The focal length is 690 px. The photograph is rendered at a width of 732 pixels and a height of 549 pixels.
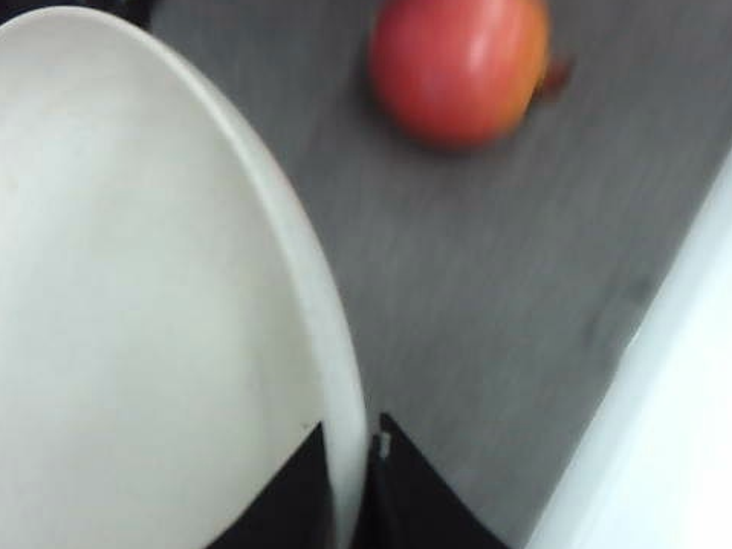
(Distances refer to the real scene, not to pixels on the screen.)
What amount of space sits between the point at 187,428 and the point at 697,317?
9.98 inches

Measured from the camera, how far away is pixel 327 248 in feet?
1.168

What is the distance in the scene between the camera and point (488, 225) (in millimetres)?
346

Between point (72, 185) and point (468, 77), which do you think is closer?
point (72, 185)

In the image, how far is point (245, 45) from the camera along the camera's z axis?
38.7cm

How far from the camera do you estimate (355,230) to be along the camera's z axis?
1.166 feet

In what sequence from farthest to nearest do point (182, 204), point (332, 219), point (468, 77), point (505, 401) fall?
point (332, 219), point (505, 401), point (468, 77), point (182, 204)

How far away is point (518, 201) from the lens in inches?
13.62

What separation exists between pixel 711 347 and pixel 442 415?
0.412ft

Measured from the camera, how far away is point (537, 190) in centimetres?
34.5

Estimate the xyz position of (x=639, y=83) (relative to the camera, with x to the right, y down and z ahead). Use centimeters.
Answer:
(13.5, -9.5, 34.7)

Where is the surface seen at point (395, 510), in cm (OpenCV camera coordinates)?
(0.4, 3.1, 9.3)

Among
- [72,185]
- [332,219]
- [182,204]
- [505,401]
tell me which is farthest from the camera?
[332,219]

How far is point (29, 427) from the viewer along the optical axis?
20.8cm

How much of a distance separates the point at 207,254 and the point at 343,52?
250mm

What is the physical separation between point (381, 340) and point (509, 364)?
63mm

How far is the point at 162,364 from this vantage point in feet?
0.542

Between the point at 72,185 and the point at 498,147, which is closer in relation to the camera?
the point at 72,185

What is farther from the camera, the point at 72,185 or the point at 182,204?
the point at 72,185

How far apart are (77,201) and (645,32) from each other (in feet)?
0.952

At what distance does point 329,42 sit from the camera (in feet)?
1.243

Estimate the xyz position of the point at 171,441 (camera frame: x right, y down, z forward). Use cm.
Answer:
(-4.6, 3.9, 16.3)

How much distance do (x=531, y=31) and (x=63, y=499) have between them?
25.9 centimetres
